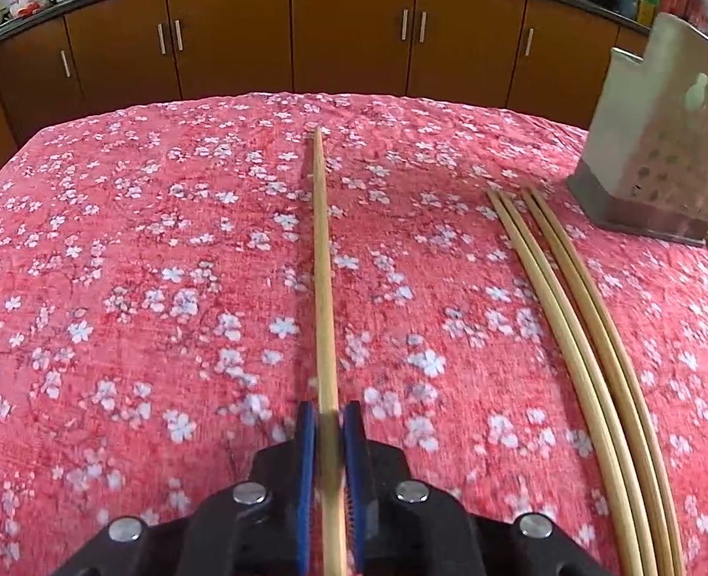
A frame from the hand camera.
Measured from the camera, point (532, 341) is 6.0 in away.
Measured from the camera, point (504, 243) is 7.7 in away.
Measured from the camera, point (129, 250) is 6.8 in away.
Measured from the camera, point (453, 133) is 10.9 in away.
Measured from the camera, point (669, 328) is 6.4 in away.
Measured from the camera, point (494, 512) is 4.2 in away.
